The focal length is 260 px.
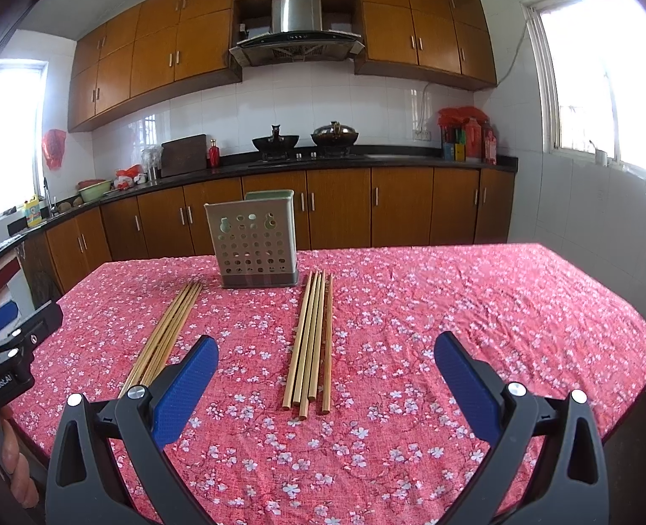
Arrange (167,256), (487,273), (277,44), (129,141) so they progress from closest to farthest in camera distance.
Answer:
(487,273), (277,44), (167,256), (129,141)

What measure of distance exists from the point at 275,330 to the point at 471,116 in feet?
6.974

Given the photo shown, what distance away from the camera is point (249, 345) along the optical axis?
285mm

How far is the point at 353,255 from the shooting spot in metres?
0.516

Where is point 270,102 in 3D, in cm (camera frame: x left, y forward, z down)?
(40.8, 169.4, -122.6)

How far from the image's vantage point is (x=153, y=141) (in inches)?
66.77

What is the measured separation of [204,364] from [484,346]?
29.0 cm

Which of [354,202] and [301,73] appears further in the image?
[301,73]

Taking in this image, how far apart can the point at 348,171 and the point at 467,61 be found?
1385 millimetres

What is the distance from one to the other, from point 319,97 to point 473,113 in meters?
1.261

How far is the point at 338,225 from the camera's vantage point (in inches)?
61.27

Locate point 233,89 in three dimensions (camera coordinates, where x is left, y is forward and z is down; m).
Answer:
(0.707, 1.617, -1.348)

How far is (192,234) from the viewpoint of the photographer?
148.8 centimetres

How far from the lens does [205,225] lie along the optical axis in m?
1.475

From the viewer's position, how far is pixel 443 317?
31.3cm

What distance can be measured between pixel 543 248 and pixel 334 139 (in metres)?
1.346

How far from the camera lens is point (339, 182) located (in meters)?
1.447

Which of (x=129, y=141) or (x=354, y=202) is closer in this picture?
(x=354, y=202)

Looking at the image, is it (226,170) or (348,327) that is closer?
(348,327)

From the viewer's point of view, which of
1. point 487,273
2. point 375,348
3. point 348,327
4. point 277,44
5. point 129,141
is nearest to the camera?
point 375,348

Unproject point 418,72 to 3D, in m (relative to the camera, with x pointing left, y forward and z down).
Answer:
(-0.711, 1.470, -1.424)

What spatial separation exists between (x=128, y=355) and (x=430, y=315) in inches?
15.91

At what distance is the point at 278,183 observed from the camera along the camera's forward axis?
142.0 cm
